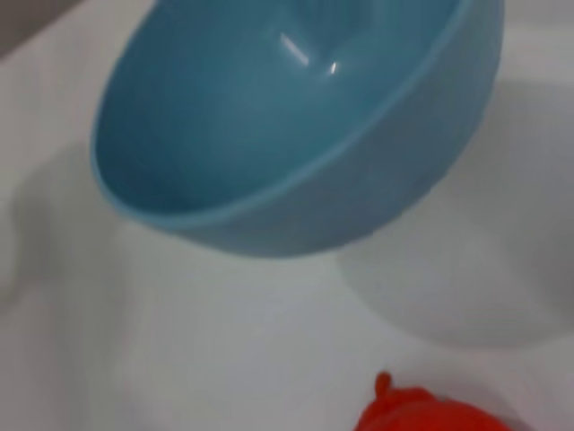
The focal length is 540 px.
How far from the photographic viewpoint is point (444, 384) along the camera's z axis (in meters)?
0.243

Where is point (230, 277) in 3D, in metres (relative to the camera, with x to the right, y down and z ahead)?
(-0.037, 0.036, 0.322)

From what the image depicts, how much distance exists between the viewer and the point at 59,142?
1.530 feet

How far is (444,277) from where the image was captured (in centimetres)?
26.9

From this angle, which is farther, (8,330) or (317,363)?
(8,330)

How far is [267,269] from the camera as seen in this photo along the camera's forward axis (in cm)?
31.3

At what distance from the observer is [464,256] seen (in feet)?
0.888

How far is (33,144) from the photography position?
48.1cm

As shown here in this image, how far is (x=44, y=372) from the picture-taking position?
0.341 m

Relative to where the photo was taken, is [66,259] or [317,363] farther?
[66,259]

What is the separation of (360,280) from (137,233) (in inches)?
6.55

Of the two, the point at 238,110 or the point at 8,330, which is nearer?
the point at 238,110

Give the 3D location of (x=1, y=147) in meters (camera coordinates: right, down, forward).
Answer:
(-0.265, -0.063, 0.499)

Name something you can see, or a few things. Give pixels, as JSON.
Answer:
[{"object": "orange", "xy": [430, 418]}, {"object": "bowl", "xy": [269, 117]}]

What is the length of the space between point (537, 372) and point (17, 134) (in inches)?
18.32

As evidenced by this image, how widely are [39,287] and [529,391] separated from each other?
31.8 centimetres

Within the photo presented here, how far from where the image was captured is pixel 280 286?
30.4 cm

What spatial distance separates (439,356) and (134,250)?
0.211m
